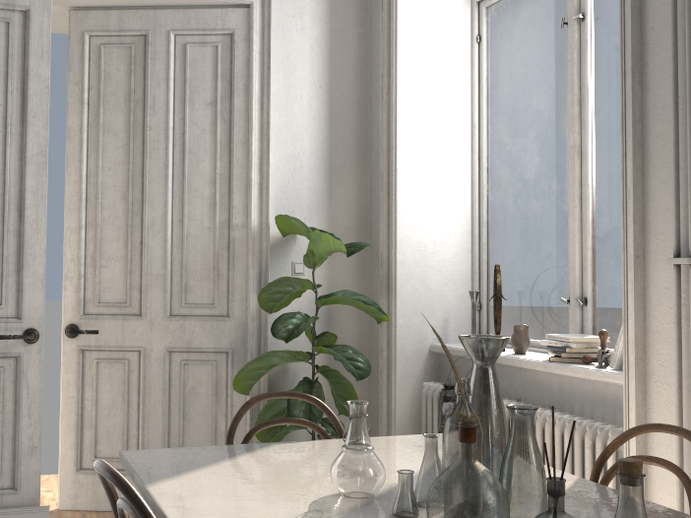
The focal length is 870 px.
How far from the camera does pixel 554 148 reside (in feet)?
14.0

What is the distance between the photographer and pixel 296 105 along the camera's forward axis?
490 centimetres

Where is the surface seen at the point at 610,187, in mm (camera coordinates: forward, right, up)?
(3901, 1160, 314)

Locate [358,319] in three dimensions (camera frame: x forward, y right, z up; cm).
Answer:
(502, 7, -35)

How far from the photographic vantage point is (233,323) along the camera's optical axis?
4.78m

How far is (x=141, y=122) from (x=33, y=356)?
142 centimetres

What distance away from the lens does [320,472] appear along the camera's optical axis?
2.33 m

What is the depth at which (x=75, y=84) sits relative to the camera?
4.82m

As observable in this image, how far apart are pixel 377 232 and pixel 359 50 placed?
1.07 m

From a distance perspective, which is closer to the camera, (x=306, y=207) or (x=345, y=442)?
(x=345, y=442)

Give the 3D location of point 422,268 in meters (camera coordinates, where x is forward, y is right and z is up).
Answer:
(4.77, 0.42, -0.05)

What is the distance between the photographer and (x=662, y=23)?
2892mm

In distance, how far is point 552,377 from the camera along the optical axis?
12.7 ft

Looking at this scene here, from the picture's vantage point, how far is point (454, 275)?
15.9 feet

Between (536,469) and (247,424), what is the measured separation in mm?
3149

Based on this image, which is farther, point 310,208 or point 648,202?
point 310,208

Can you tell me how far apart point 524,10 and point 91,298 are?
2799 mm

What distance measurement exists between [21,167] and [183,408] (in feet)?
5.12

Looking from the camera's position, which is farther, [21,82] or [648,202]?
[21,82]

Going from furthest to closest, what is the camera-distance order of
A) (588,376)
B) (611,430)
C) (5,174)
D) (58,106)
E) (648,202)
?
(58,106)
(5,174)
(588,376)
(611,430)
(648,202)

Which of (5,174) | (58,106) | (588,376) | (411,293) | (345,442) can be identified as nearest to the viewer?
(345,442)

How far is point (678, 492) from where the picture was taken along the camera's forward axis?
276 cm

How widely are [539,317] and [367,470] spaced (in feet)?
8.27
